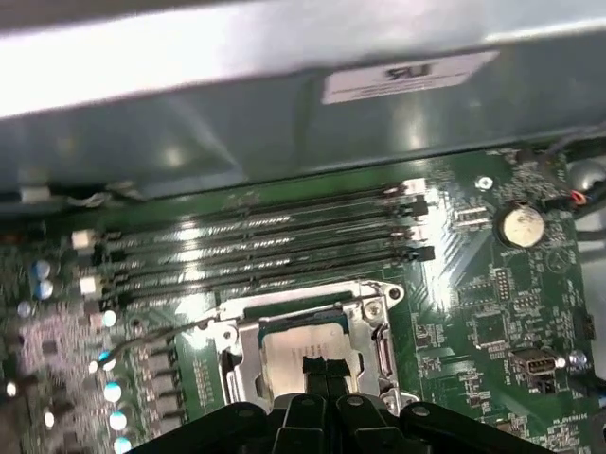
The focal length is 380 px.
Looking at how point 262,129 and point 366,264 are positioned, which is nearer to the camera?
point 262,129

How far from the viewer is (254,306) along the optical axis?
0.183 meters

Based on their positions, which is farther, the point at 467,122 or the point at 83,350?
the point at 83,350

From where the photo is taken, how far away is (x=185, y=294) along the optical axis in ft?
0.601

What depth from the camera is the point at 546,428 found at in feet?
0.627

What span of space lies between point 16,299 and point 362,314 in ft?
0.554

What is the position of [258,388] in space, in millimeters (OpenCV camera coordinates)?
(-21, 73, 173)

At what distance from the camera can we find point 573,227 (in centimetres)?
18.9

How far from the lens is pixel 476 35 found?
0.201ft

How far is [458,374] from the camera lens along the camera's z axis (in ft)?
0.620

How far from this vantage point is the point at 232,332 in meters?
0.181

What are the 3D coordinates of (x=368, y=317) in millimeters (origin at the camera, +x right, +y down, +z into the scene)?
(32, 41, 179)

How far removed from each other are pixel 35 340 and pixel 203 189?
11.1cm

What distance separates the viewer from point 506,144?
0.606 feet

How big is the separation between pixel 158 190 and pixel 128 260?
0.121ft

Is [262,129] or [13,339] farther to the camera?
[13,339]

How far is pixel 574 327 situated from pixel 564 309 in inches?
0.42

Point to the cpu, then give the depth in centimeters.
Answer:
(285, 343), 17.7 centimeters
